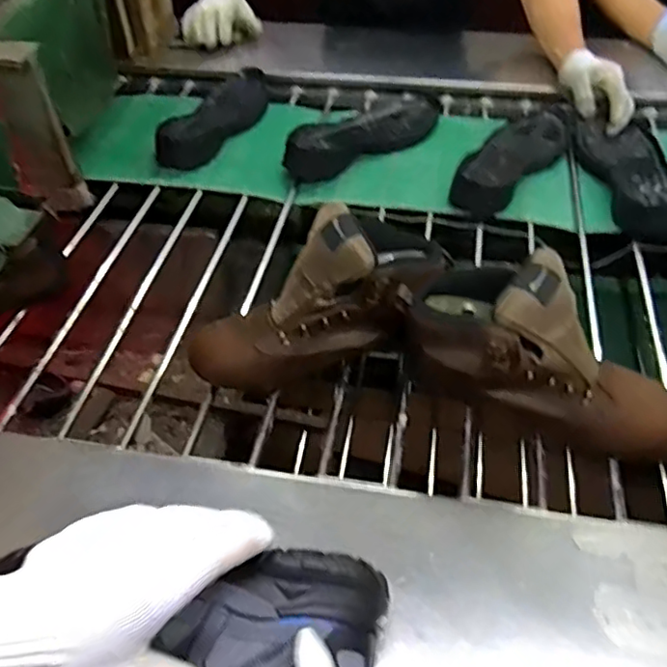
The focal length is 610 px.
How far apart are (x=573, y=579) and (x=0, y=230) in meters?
0.666

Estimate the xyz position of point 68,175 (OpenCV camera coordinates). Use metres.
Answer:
(-0.369, -0.220, 0.847)

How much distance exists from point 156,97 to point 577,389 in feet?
3.016

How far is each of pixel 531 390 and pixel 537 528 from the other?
125mm

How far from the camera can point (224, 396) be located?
36.34 inches

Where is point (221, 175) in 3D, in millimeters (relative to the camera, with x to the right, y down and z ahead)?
(-176, -248, 956)

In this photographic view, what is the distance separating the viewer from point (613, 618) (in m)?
0.475

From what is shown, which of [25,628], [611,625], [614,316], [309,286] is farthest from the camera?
[614,316]

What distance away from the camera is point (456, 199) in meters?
0.906

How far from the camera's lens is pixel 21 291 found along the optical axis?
743mm

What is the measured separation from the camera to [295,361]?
653mm

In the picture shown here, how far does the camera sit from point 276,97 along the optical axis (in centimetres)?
110.7

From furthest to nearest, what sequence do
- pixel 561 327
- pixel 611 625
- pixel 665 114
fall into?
1. pixel 665 114
2. pixel 561 327
3. pixel 611 625

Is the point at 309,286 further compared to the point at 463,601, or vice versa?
the point at 309,286

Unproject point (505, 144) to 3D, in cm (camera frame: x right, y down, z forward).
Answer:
(27.6, -30.4, 98.4)

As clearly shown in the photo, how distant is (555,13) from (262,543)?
3.640 ft

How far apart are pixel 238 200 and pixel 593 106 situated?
0.586 meters

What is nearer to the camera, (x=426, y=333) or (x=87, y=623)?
(x=87, y=623)

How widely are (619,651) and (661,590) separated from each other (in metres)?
0.066

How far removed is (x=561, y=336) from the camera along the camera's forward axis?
1.792 ft

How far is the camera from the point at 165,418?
3.018 ft

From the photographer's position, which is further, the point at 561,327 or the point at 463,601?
the point at 561,327

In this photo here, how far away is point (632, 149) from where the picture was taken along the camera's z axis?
939 mm
